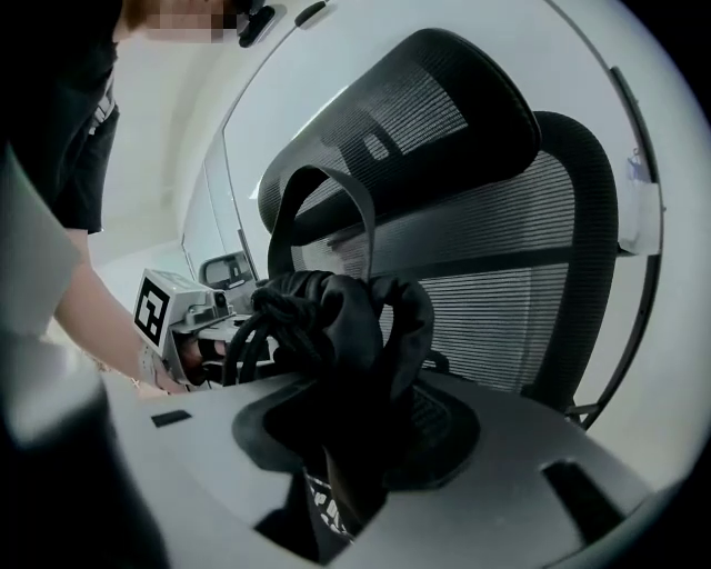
Operator: Range to point (218, 235)?
Options: 261.3 centimetres | 150.6 centimetres
Robot: 150.6 centimetres
Operator: Point (242, 159): less than 40 centimetres from camera?
Options: Yes | No
Robot: No
Operator: From this vantage point, how far off is point (223, 237)?
Options: 287.2 centimetres | 407.6 centimetres | 202.3 centimetres | 142.5 centimetres
Robot: 142.5 centimetres
Operator: Point (238, 286) — depth?
Options: 180.7 centimetres | 40.5 centimetres | 85.6 centimetres | 19.2 centimetres
Robot: 85.6 centimetres
